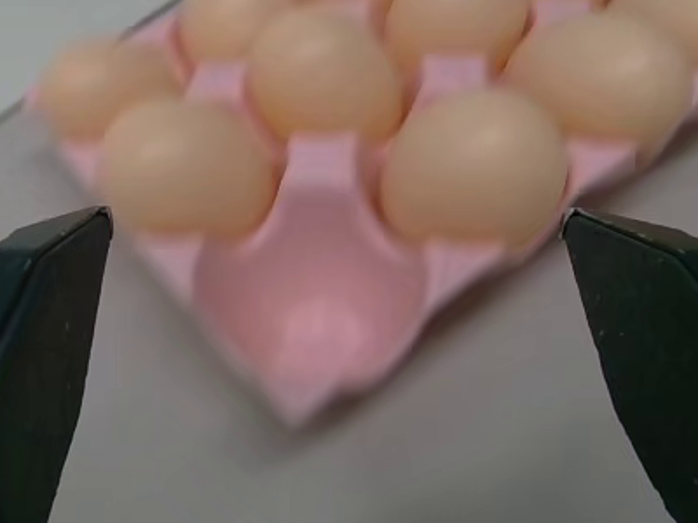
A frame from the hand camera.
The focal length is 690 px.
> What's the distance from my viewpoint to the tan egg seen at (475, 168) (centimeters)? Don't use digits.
fourteen centimetres
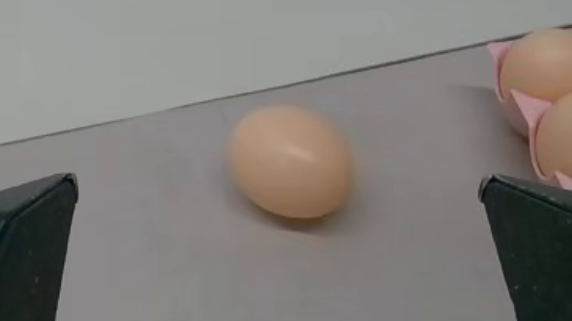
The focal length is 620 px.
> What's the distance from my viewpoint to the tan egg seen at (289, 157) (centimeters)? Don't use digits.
twenty-two centimetres
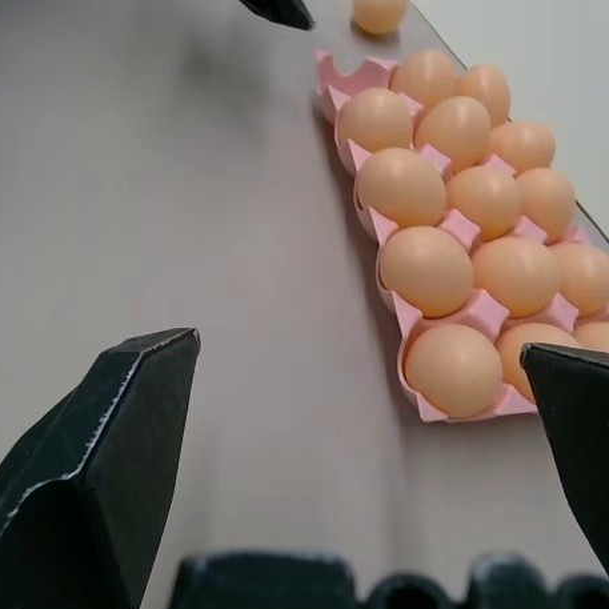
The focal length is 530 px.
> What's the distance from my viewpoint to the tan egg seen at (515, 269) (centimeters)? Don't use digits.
twenty-five centimetres
